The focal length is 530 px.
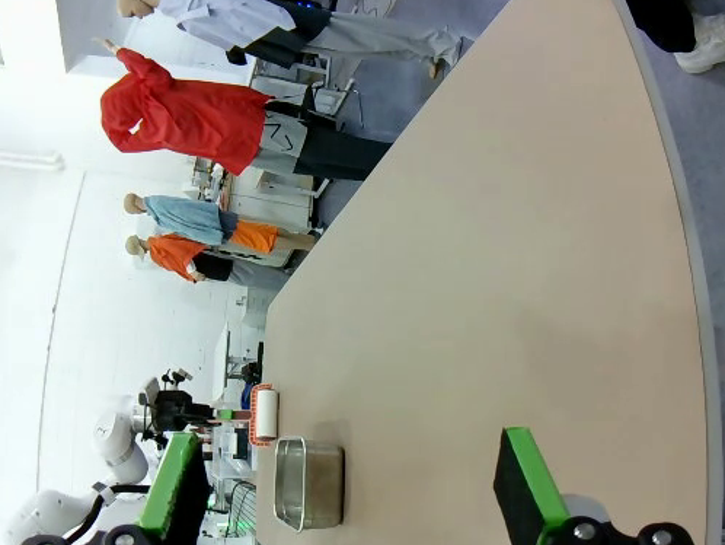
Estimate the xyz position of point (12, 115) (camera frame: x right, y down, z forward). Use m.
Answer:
(-3.472, -1.608, 4.295)

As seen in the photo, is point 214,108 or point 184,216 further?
point 184,216

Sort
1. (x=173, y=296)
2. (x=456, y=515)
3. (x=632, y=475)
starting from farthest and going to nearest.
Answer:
1. (x=173, y=296)
2. (x=456, y=515)
3. (x=632, y=475)

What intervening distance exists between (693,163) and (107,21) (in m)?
4.502

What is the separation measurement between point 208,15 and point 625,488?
2.438 meters

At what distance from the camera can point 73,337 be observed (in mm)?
4446

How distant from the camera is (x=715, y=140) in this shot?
1.051m

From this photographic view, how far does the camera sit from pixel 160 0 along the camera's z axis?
2.124 meters

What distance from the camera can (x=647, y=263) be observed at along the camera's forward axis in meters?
0.256

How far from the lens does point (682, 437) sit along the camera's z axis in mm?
214

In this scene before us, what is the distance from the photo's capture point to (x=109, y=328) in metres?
4.630

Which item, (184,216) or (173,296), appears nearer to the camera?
(184,216)

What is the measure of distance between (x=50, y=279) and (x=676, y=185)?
528.6cm

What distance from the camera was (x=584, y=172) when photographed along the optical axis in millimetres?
315

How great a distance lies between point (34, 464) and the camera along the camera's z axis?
3.944m

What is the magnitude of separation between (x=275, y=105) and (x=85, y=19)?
235.0 cm

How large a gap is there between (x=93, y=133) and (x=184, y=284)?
1.829 metres

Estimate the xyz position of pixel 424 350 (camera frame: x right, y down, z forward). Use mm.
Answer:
(59, 73, 493)

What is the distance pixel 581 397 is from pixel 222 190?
4767mm

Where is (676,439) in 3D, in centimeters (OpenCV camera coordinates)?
(15.3, 7.9, 21.7)

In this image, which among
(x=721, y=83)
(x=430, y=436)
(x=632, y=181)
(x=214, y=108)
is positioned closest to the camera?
(x=632, y=181)

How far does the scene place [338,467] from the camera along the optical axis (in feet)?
2.112

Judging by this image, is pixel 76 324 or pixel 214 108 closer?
pixel 214 108
